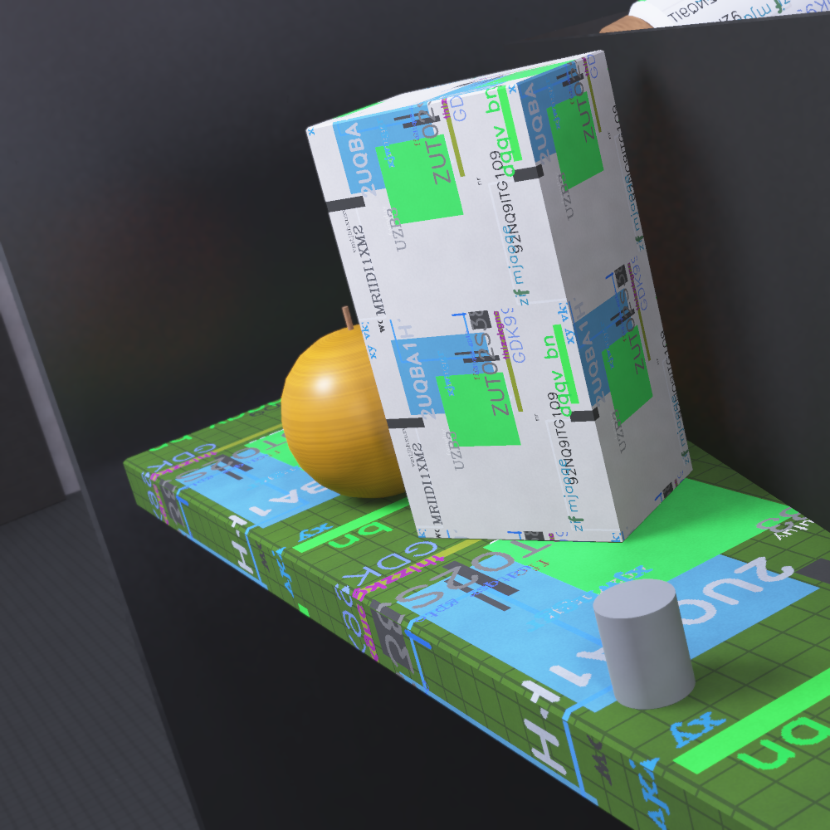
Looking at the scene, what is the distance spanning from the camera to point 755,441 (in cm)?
50.0

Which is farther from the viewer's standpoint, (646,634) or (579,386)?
(579,386)

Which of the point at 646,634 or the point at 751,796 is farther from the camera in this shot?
the point at 646,634

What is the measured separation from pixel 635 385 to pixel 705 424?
0.06 metres

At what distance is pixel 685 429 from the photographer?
0.57 metres

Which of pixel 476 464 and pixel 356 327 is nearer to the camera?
pixel 476 464

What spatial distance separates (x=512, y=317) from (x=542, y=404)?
0.03 metres

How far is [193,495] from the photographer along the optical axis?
26.83 inches

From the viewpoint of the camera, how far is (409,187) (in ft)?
1.59

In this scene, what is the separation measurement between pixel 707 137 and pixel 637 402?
0.333ft

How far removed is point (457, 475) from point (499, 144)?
13.2cm

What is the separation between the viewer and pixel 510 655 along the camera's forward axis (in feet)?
1.43

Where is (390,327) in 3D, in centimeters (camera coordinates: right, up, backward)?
(-0.9, 3.3, -51.5)

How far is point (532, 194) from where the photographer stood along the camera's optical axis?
1.506 ft

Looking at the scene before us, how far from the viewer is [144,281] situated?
85.1 centimetres

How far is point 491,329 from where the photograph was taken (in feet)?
1.61

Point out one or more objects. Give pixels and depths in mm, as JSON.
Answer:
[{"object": "box", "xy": [508, 304], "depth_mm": 481}]

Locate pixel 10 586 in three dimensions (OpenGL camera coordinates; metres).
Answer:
(-0.922, -0.391, -3.113)
